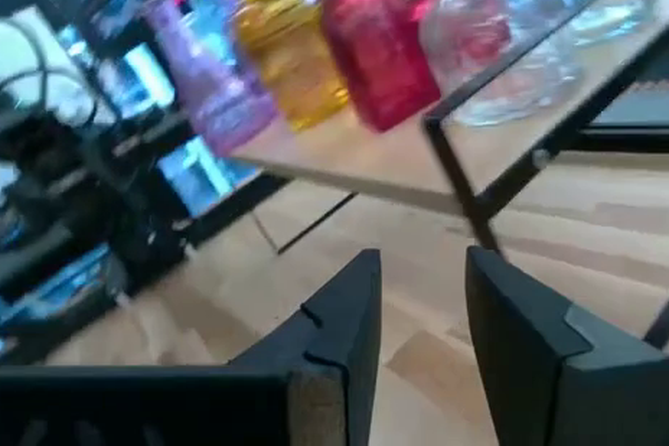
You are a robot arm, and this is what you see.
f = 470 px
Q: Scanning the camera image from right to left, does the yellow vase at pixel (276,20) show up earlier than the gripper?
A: No.
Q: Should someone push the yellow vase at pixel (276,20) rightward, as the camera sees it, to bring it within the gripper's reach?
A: Yes.
